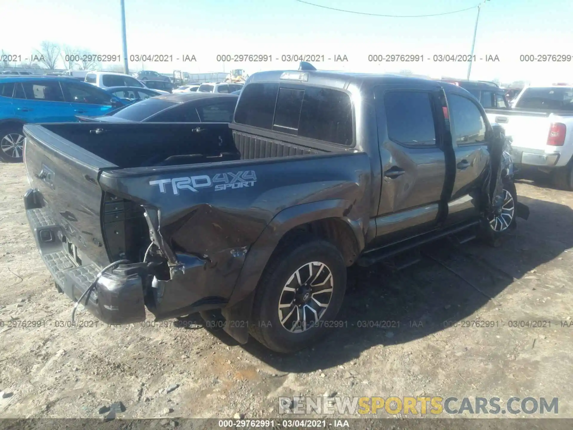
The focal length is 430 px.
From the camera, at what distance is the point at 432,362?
3.21 metres

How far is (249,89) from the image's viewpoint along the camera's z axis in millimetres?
4496

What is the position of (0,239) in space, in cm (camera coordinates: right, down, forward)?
(-333, 29, 495)

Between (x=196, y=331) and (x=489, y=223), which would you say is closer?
(x=196, y=331)

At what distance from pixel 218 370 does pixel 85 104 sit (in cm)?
876

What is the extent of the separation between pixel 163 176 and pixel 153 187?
0.28 ft

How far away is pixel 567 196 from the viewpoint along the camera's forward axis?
7.93 meters

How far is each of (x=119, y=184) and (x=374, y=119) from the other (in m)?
2.09

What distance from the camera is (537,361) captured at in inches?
129

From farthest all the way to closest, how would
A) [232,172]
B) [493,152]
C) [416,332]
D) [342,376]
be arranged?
[493,152] > [416,332] > [342,376] > [232,172]

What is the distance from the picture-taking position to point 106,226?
246cm

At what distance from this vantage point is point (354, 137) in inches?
134

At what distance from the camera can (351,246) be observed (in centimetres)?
349

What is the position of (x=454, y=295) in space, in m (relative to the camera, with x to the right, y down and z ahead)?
(1.67, 0.79, 4.21)

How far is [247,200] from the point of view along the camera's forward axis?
2588 mm

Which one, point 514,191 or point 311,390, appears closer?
point 311,390

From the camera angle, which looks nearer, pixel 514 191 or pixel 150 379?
pixel 150 379

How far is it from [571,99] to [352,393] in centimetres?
949

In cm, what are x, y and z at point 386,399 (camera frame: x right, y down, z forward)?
(66, 123, 283)

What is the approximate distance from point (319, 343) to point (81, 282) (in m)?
1.82

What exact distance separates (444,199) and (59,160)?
11.2 ft

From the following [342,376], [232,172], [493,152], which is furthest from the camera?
[493,152]

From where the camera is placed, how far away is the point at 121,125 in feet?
13.1
